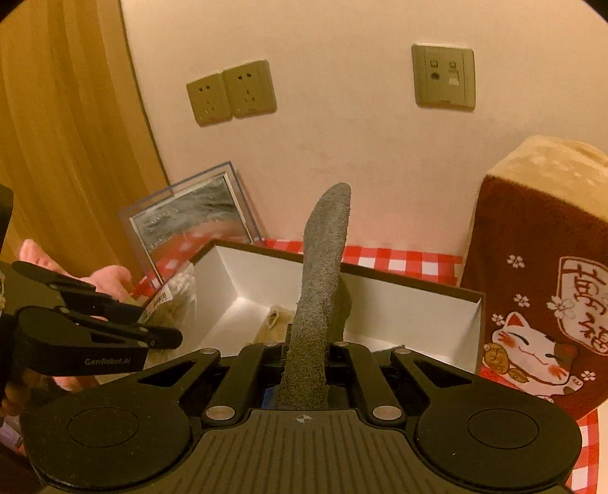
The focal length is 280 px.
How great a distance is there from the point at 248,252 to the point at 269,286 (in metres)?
0.055

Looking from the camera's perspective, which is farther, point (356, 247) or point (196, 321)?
point (356, 247)

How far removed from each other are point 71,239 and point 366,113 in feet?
1.719

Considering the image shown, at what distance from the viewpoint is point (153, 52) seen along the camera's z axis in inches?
14.86

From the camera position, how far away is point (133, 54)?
0.385 metres

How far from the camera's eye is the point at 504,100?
0.853 feet

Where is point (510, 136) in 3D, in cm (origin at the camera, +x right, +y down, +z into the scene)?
(28.7, -17.6, 28.7)

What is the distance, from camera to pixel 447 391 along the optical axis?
0.061 meters

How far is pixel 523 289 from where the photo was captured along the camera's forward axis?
0.649 feet

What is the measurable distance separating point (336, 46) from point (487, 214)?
0.298 m

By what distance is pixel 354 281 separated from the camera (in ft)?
0.966

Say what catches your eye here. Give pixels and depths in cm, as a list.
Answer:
- cat-print cushion (540,289): 18.2 cm
- grey felt insole (323,281): 12.2 cm

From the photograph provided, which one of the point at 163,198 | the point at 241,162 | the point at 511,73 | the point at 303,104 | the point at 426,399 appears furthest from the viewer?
the point at 241,162

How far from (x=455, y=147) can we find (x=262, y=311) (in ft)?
1.212

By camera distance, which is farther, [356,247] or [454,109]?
[356,247]

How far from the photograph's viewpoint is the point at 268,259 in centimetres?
34.3

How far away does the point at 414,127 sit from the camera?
0.343 m

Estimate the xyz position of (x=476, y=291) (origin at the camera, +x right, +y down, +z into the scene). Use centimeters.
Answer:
(15.8, 2.6, 22.5)
